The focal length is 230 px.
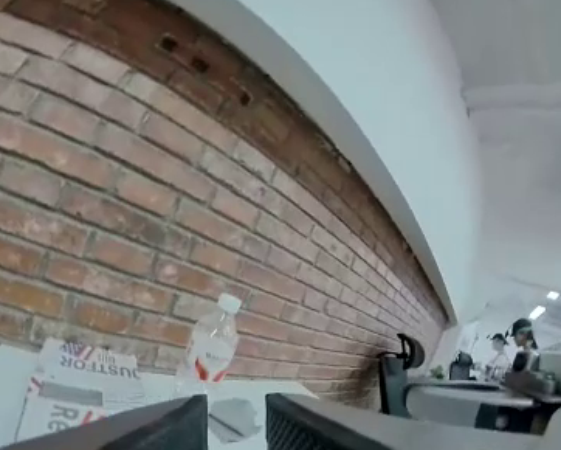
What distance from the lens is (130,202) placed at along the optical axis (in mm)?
362

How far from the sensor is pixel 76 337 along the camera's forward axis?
0.28 metres

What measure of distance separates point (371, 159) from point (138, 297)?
2.162 ft

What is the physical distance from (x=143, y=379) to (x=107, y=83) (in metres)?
0.56

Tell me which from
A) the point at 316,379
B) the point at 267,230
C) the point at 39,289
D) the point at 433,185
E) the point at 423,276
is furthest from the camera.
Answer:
the point at 423,276

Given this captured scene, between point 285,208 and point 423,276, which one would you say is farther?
point 423,276

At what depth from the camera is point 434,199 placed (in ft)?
3.09

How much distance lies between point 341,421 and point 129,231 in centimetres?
41.4

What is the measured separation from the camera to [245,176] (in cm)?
52.2

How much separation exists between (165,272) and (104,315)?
14.0cm

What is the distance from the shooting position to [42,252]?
25.8cm

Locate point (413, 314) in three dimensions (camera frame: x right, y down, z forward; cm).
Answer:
(86.0, 52.0, 136.0)

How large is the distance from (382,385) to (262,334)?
0.65 metres

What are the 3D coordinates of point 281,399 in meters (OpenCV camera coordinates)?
(0.003, 0.078, 0.088)

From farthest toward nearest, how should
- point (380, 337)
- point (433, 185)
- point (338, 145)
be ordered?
point (380, 337)
point (433, 185)
point (338, 145)

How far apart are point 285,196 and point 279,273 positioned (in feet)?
0.64

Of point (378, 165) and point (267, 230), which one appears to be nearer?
point (267, 230)

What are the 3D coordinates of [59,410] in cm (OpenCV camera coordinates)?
(-24.3, 19.7, 13.3)

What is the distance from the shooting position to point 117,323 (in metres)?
0.33

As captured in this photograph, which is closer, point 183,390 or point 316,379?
point 183,390

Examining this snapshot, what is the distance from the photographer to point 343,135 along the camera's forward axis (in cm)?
61.3

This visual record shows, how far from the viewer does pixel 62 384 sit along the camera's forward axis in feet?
0.57

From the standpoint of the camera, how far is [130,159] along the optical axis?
0.36 metres
